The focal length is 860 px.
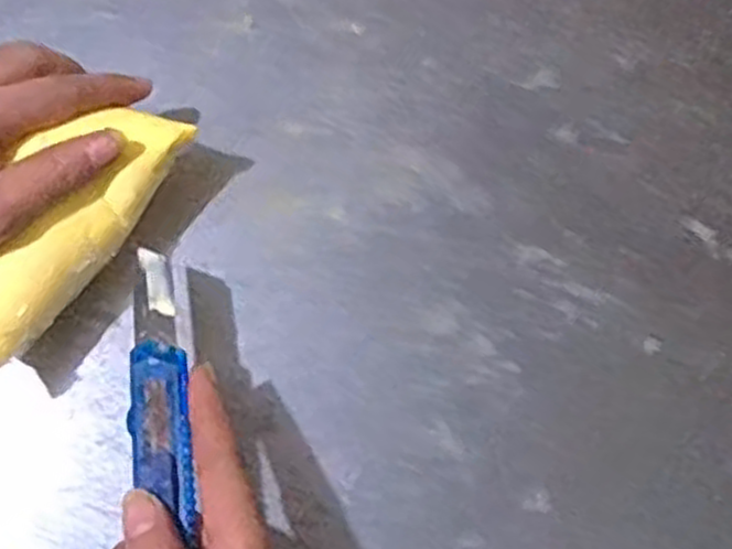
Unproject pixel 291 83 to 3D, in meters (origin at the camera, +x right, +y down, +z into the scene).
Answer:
(-0.038, -0.096, 0.428)

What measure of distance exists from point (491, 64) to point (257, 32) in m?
0.118

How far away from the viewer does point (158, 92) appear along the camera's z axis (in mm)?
414

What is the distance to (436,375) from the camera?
39.8 centimetres

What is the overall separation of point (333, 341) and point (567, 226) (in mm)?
122

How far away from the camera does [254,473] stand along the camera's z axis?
375 mm

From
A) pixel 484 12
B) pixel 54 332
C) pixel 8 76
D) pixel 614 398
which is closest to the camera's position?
pixel 8 76

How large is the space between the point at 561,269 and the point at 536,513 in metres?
0.109

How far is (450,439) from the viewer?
0.391 metres

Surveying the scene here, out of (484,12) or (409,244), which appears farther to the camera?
(484,12)

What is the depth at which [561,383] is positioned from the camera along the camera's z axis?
40.3cm

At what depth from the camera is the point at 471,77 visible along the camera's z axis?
44.5cm

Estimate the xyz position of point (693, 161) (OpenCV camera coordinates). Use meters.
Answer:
(0.151, -0.055, 0.446)

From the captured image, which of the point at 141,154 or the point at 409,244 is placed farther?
the point at 409,244

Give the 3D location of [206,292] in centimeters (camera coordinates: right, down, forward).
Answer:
(-7.4, 0.8, 39.4)

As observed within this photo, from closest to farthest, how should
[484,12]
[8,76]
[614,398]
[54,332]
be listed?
[8,76], [54,332], [614,398], [484,12]

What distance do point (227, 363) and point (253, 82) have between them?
14.2cm

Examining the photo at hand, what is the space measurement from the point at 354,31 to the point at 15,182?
20.2 cm

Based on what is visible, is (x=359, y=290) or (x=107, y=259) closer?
(x=107, y=259)

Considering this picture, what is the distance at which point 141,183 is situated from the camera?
0.356 meters

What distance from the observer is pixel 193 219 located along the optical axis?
0.403 m

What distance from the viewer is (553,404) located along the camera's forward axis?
0.401 metres

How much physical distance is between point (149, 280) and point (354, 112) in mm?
144
